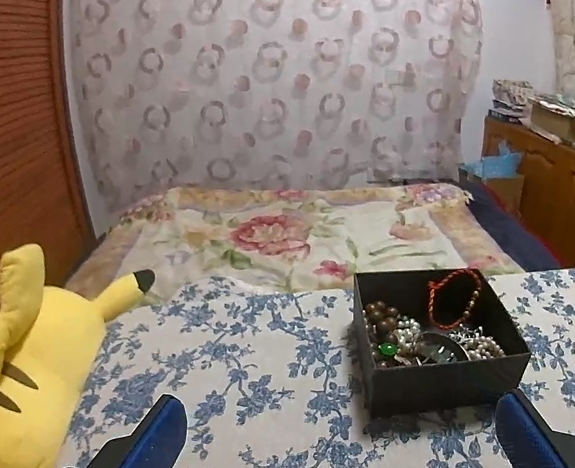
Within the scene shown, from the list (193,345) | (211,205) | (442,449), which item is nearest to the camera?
(442,449)

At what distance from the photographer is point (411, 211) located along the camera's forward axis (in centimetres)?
131.9

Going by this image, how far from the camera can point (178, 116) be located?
2.038 m

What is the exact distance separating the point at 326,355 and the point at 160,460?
0.271 m

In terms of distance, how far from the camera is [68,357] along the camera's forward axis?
52.7 cm

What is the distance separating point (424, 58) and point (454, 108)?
352 mm

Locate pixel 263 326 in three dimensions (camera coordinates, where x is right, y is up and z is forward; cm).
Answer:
(-2.5, -9.3, 38.6)

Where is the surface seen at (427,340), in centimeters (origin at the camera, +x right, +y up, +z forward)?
(12.4, -9.4, 31.8)

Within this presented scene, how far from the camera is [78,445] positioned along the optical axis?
0.849 feet

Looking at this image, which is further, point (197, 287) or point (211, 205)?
point (211, 205)

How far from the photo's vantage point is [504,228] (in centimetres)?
118.0

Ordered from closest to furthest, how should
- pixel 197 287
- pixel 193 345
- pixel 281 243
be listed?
pixel 193 345
pixel 197 287
pixel 281 243

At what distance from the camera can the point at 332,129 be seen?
83.83 inches

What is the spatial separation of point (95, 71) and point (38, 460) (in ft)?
6.830

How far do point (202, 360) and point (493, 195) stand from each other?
56.24 inches

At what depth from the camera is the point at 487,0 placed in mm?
1791

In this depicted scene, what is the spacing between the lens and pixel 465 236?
114.0 centimetres

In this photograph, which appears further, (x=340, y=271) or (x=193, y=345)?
(x=340, y=271)

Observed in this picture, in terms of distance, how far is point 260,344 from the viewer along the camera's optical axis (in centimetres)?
36.3

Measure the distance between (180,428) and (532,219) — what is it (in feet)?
6.800

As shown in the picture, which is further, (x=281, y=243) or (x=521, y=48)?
(x=521, y=48)

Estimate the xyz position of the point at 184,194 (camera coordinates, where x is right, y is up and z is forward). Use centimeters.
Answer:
(-39.9, 15.7, 145.8)

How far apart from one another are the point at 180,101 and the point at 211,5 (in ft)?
1.830
